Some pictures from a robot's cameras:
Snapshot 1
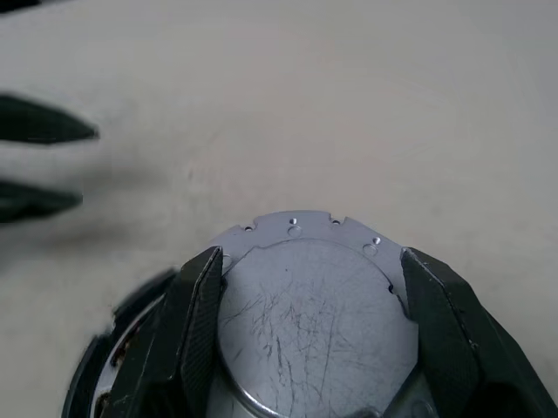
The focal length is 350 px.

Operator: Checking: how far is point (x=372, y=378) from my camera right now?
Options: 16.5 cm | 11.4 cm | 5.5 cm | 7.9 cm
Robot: 7.9 cm
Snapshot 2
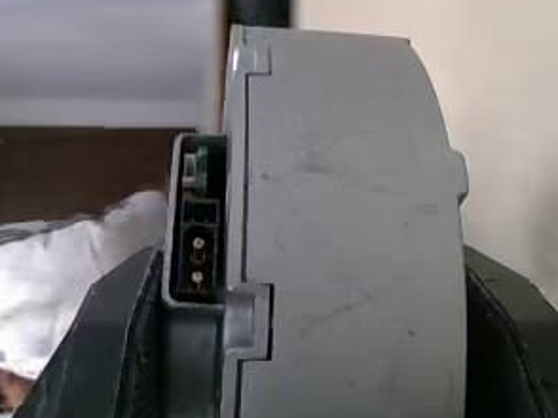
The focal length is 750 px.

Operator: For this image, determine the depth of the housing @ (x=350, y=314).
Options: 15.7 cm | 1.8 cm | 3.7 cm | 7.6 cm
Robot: 7.6 cm
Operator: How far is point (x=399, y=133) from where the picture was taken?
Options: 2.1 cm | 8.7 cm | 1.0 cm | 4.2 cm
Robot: 8.7 cm
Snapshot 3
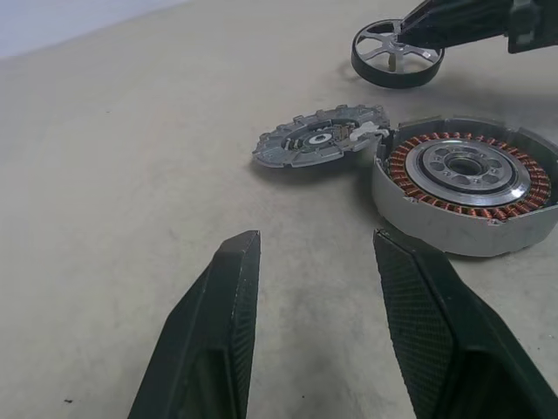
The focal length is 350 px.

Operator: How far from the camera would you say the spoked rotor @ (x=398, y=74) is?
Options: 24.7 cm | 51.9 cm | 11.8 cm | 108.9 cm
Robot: 24.7 cm
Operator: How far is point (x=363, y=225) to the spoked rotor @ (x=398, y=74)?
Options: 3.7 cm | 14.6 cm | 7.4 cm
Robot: 14.6 cm
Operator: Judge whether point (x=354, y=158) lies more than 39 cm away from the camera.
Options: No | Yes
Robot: No
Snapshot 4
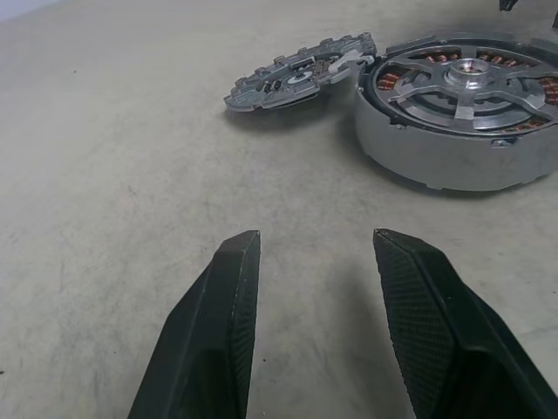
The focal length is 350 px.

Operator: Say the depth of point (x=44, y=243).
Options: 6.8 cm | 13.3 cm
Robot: 13.3 cm
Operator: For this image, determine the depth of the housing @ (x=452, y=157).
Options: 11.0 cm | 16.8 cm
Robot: 11.0 cm
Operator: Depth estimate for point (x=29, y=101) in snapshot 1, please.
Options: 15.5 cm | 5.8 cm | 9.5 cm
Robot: 15.5 cm
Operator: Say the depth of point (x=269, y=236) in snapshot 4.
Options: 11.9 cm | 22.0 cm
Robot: 11.9 cm
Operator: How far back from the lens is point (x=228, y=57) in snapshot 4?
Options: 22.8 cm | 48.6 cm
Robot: 22.8 cm
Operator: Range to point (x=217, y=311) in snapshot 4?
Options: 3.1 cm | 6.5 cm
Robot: 6.5 cm
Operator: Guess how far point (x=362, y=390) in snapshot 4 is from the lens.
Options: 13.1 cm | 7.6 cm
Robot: 7.6 cm
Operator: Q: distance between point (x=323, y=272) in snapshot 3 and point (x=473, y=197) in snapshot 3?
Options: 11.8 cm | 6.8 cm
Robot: 6.8 cm
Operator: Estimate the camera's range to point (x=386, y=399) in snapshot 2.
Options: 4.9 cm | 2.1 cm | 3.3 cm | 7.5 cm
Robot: 7.5 cm
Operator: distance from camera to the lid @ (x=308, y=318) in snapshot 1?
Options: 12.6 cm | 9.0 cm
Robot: 9.0 cm
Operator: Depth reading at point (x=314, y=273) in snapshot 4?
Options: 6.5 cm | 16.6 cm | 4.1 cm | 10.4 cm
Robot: 10.4 cm
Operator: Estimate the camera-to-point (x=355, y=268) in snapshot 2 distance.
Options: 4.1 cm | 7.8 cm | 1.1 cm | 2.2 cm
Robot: 7.8 cm
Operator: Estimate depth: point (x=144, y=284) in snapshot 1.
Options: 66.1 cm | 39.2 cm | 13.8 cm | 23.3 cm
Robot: 13.8 cm
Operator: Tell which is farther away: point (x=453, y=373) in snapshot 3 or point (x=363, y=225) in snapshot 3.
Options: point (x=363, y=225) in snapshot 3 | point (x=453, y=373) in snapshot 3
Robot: point (x=363, y=225) in snapshot 3
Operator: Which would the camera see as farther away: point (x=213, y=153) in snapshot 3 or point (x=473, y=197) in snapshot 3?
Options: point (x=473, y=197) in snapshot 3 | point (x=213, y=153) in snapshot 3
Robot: point (x=213, y=153) in snapshot 3
